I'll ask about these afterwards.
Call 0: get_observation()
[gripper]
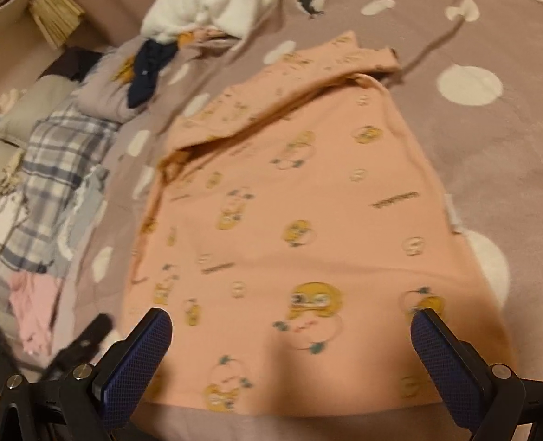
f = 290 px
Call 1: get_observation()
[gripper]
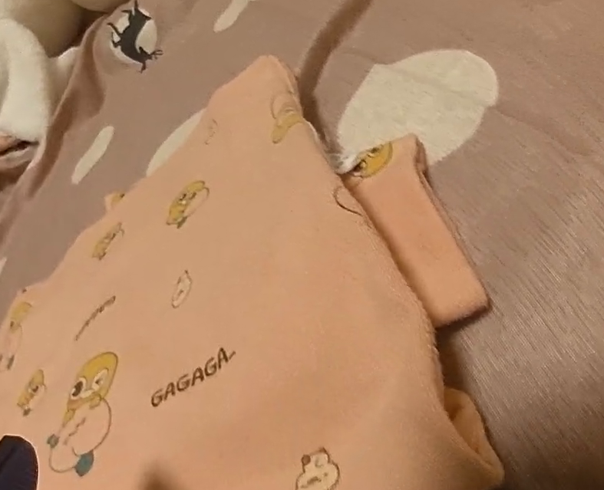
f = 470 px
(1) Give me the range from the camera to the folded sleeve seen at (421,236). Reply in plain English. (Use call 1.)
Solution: The camera sees the folded sleeve seen at (421,236) at a depth of 12.7 cm.
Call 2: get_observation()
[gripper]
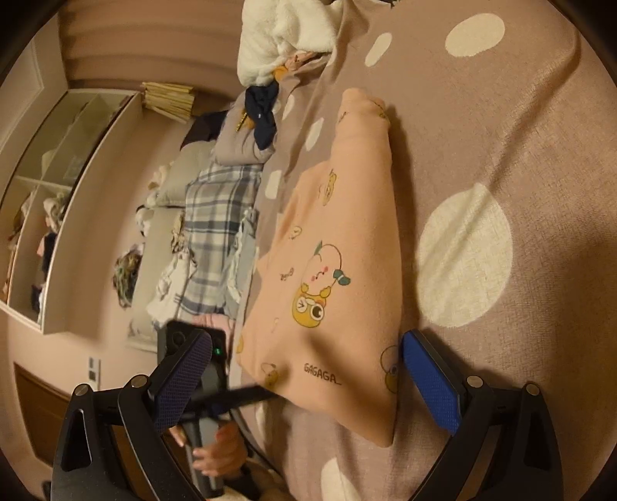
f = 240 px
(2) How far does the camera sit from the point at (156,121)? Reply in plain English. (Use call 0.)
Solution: The distance between the lens and the point at (156,121) is 56.7 cm.
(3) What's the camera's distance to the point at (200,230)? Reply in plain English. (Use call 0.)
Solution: The estimated depth of the point at (200,230) from the camera is 29.0 cm.
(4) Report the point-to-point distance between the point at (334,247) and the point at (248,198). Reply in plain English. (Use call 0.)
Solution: The point at (248,198) lies at a distance from the point at (334,247) of about 10.4 cm.
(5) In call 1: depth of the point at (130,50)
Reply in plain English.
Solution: The depth at the point at (130,50) is 48.7 cm.
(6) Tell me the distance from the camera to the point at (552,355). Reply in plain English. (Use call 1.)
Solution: From the lens, the point at (552,355) is about 8.9 cm away.
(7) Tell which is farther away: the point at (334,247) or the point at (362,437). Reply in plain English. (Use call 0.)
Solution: Looking at the point at (334,247) and the point at (362,437), the one further back is the point at (334,247).
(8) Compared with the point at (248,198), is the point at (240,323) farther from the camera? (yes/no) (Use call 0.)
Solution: no
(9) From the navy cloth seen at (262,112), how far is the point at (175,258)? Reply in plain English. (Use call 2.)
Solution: The actual distance between the navy cloth seen at (262,112) and the point at (175,258) is close to 58.7 cm.
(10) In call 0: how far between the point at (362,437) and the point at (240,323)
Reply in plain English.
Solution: The point at (362,437) and the point at (240,323) sit about 11.8 cm from each other.
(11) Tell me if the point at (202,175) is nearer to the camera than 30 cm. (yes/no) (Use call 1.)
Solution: yes
